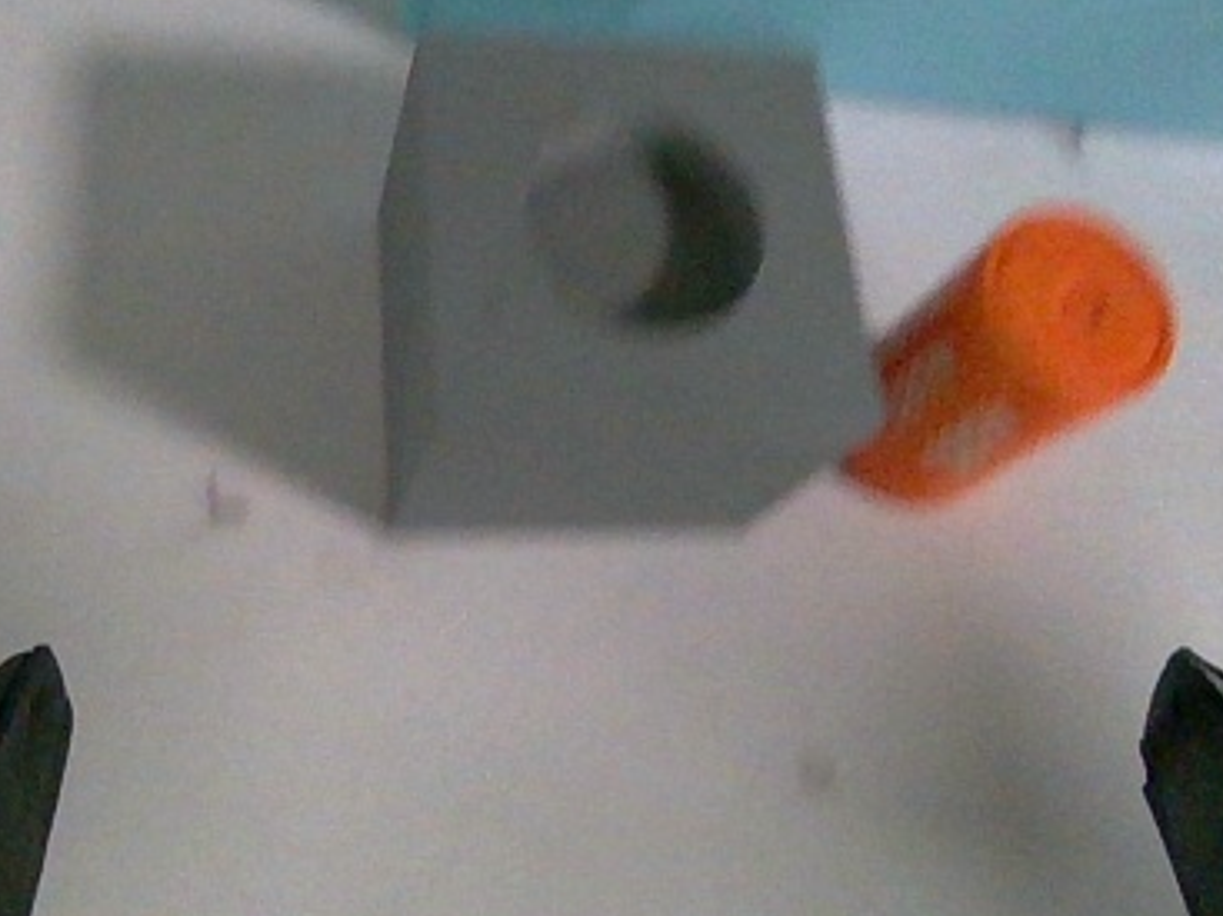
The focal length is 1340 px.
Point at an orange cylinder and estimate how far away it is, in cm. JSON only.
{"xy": [1054, 324], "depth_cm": 27.7}
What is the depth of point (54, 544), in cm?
30.7
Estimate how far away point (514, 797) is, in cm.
30.2
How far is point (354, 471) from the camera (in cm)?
32.6
